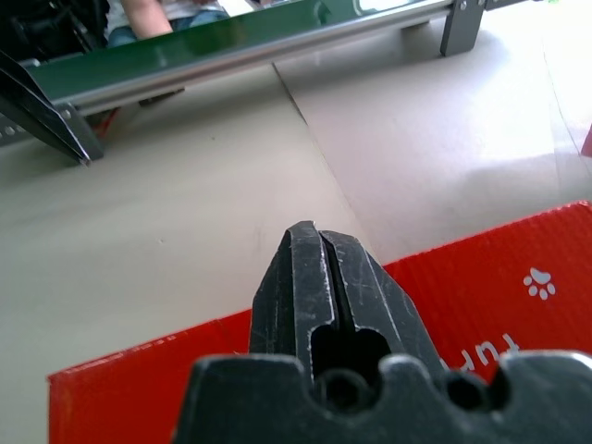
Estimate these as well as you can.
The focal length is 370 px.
The straight-line distance between the lid at column 519, row 278 and point column 385, row 311 is 3.8 inches.
Checking point column 122, row 99 against the lid at column 519, row 278, the one with less depth is the lid at column 519, row 278.
The depth at point column 328, row 140 is 14.1 inches.
In this image, the depth of point column 565, row 234 is roughly 5.7 inches.
Of point column 302, row 275 and point column 485, row 335, the one nearer the lens is point column 302, row 275.
Point column 385, row 311 appears at a camera distance of 2.6 inches.
